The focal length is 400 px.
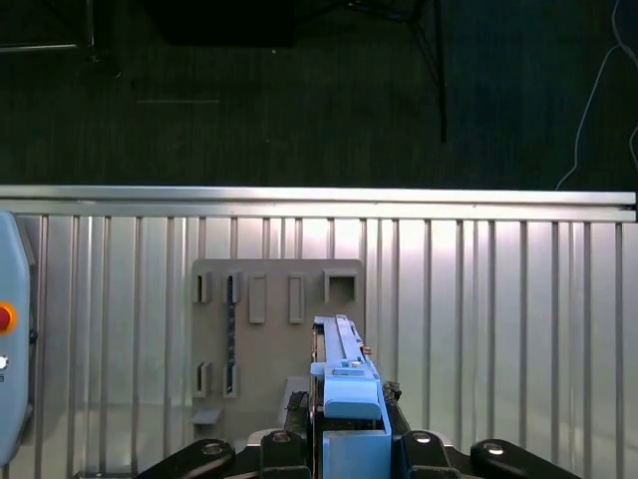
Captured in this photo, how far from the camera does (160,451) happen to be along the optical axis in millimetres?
477

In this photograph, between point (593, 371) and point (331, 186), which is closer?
point (593, 371)

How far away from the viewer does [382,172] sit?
4.228 feet

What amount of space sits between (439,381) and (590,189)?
117.0 centimetres

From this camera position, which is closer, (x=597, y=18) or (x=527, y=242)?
(x=527, y=242)

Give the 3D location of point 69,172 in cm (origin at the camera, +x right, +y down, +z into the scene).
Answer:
(-82.0, -24.1, 129.2)

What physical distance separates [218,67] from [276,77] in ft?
0.64

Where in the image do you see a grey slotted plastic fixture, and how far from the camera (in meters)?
(274,349), 0.474 meters

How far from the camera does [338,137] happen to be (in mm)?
1292

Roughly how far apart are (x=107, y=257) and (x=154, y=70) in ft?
3.44

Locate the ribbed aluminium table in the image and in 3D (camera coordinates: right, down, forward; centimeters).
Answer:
[498, 319], at (22.3, 9.2, 48.4)

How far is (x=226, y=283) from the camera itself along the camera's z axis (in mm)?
454

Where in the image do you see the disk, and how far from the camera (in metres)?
[344, 377], 0.143 metres

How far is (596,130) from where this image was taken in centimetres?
130.4

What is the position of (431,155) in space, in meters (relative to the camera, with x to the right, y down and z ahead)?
(0.371, -0.294, 1.290)

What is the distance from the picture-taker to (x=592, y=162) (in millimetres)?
1301

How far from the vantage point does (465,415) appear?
483 millimetres

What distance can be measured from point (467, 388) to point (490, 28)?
1.28m

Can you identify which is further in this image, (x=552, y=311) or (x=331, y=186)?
(x=331, y=186)

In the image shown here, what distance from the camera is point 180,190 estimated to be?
1.595 feet
